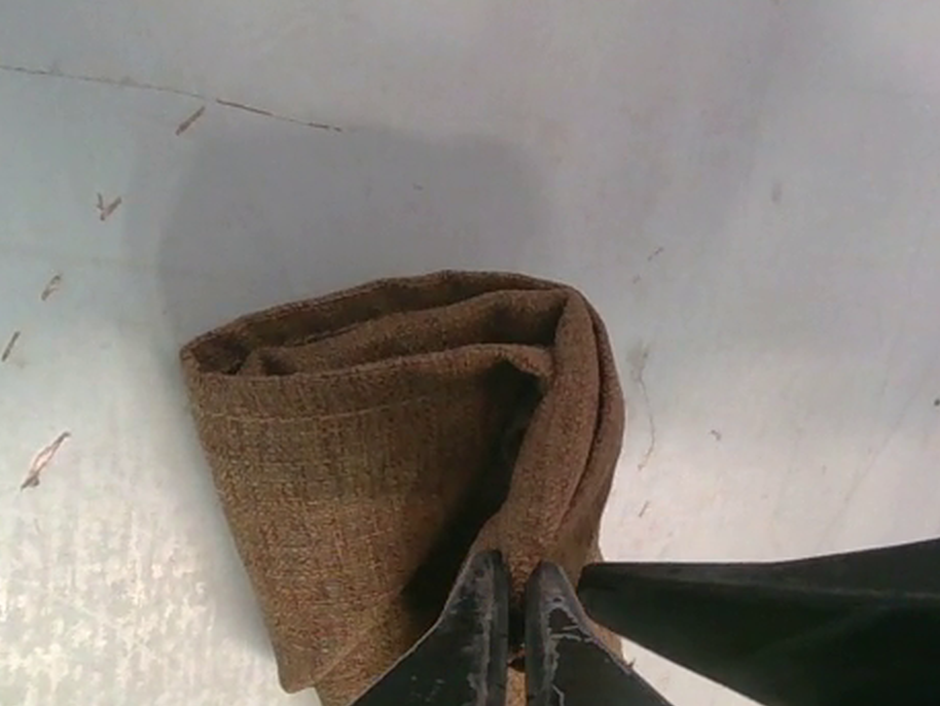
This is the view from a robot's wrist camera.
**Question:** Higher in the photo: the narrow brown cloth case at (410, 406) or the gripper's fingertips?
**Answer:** the narrow brown cloth case at (410, 406)

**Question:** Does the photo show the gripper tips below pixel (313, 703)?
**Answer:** no

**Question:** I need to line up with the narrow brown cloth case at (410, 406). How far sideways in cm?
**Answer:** left 2.0 cm

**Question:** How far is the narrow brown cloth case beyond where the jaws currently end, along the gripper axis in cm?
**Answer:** 2.8 cm

